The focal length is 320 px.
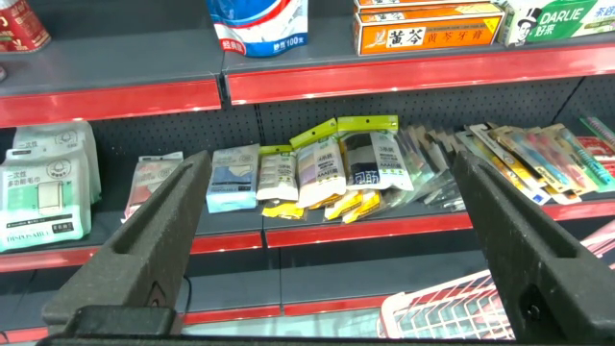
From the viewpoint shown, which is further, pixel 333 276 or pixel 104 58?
pixel 333 276

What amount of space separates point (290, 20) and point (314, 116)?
448mm

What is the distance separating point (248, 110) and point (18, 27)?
45.0 cm

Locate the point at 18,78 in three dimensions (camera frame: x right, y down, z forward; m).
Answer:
(-0.382, -0.130, 0.424)

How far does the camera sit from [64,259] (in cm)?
72.0

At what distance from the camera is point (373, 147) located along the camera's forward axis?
733 millimetres

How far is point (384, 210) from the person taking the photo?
2.319 feet

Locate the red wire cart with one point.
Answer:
[452, 312]

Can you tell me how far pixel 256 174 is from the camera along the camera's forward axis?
30.68 inches

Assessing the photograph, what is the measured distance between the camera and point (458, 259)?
107.0 cm

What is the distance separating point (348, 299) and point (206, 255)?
1.651 feet

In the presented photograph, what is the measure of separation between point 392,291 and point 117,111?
91.6 cm

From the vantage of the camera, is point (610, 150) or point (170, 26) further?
point (610, 150)

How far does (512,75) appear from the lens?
1.383 ft

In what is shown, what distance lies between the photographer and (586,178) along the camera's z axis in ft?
2.62

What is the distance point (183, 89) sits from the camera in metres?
0.41

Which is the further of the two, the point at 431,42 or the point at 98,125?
the point at 98,125

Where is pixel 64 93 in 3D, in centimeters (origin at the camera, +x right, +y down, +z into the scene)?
(-30.7, -10.5, 40.6)
